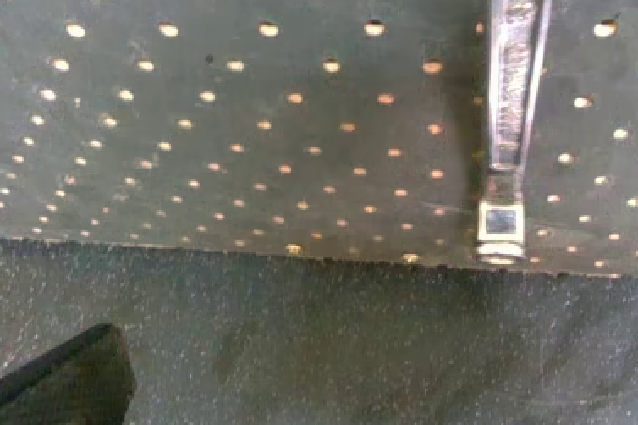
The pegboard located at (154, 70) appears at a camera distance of 6 inches.
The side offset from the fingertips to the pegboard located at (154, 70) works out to 3 inches left.
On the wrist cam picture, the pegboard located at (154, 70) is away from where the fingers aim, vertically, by 1 inch up.
